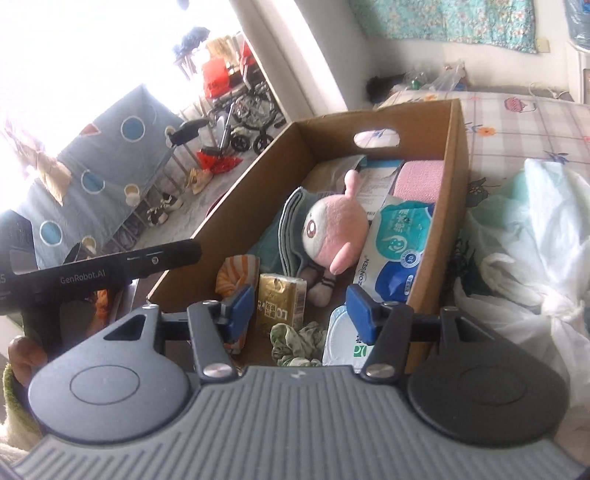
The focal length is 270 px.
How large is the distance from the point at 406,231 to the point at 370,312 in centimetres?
21.6

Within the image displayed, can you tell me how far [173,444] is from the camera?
3.3 centimetres

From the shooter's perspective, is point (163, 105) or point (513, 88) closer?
point (513, 88)

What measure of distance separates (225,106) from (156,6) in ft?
4.914

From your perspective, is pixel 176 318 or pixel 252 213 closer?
pixel 176 318

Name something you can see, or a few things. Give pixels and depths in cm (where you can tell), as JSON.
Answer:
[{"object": "white lidded tub", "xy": [341, 341]}, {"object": "pink cloth", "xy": [419, 177], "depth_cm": 39.3}, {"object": "crumpled green patterned cloth", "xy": [297, 341], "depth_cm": 24.1}, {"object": "blue wet-wipe pack", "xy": [400, 246], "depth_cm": 27.7}, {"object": "cardboard box", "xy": [455, 206]}, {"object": "orange striped cloth", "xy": [235, 275], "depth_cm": 32.9}]

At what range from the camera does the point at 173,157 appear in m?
2.266

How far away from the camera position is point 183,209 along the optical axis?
7.087 feet

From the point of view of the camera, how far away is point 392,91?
162.8cm

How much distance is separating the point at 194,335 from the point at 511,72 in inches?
82.12

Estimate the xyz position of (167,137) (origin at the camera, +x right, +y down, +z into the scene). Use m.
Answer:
(-1.155, -0.776, 2.174)

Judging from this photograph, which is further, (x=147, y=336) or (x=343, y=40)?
(x=343, y=40)

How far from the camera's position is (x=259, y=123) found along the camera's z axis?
78.83 inches

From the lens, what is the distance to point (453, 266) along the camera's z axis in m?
0.238

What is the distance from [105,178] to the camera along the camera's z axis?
6.054ft

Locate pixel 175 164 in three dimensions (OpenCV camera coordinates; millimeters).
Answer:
(-1118, -553, 2309)

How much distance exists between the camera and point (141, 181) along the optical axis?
82.09 inches

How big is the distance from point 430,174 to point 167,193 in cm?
232.9
